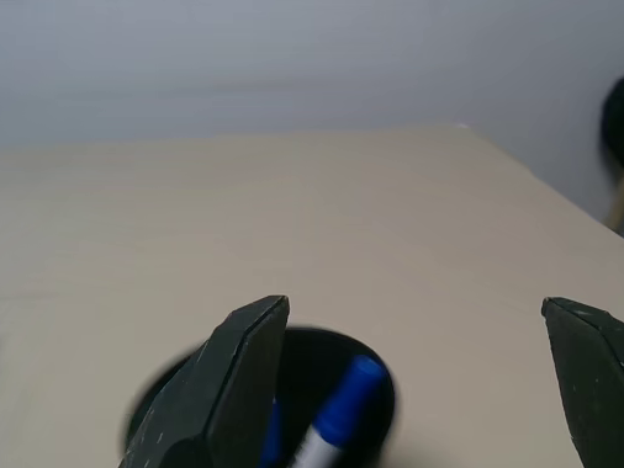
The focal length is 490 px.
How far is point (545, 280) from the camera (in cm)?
45.1
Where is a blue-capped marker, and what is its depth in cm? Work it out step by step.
Location: (334, 426)
Edge pixels: (317, 416), (350, 436)
Span in the image = sqrt((350 - 317)^2 + (436 - 416)^2) = 39 px
Real span ≈ 1.3 cm
Distance = focal length * real span / span in the image = 490 * 1.3 / 39 = 16.3 cm
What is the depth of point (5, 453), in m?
0.280
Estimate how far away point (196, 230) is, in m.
0.556
